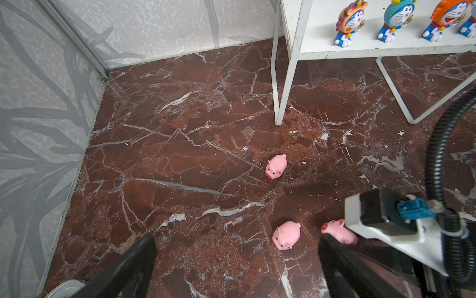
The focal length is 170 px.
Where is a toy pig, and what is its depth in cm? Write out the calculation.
Position in the image: (286, 235)
Opposite edges: (277, 228), (296, 241)
Span in pixels = √((296 − 277)² + (241 − 228)²) = 23 px
Real span ≈ 3.4 cm
Depth = focal length × real span / span in pixels = 170 × 3.4 / 23 = 25.1 cm
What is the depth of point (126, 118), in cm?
43.2
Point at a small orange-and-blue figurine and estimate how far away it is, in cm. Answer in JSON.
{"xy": [351, 22], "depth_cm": 21.1}
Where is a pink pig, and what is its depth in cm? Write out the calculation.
Position in the image: (276, 165)
Opposite edges: (266, 167), (285, 167)
Span in pixels = 285 − 266 = 19 px
Real span ≈ 3.7 cm
Depth = focal length × real span / span in pixels = 170 × 3.7 / 19 = 33.1 cm
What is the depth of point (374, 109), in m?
0.386
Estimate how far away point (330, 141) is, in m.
0.356
